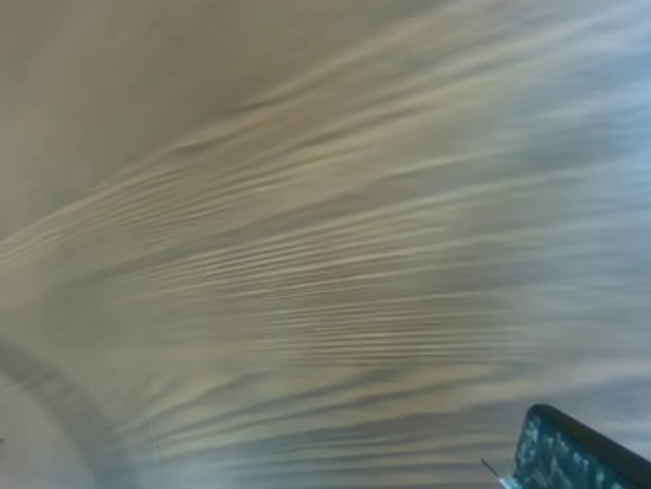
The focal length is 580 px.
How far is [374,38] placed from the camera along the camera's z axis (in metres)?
0.284

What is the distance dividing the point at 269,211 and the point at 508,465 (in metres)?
0.178

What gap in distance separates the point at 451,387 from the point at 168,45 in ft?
0.962

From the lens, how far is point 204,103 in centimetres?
37.3

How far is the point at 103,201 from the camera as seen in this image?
0.469 m

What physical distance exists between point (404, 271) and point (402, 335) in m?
0.031

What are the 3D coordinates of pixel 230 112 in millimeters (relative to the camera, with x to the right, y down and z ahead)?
(-60, -83, 356)

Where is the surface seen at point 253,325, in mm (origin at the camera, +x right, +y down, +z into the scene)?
(-45, 50, 356)

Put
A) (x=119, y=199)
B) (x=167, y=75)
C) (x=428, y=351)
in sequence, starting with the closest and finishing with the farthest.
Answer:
(x=428, y=351) → (x=167, y=75) → (x=119, y=199)

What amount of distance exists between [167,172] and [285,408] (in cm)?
18.5

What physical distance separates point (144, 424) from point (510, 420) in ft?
0.987

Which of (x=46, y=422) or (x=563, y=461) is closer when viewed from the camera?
(x=563, y=461)

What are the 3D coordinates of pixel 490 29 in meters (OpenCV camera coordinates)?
(0.069, -0.091, 0.247)

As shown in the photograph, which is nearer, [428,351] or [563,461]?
[563,461]

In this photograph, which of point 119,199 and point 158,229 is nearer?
point 158,229

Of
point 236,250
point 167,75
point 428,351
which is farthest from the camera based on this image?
point 167,75

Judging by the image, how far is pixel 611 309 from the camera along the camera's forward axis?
0.227 metres

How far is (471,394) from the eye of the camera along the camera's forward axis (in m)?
0.266

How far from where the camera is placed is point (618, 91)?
0.718 feet

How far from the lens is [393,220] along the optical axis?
0.935 feet

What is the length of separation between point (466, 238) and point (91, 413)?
400 mm

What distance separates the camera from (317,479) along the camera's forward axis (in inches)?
12.99

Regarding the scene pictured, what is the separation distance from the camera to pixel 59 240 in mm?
532
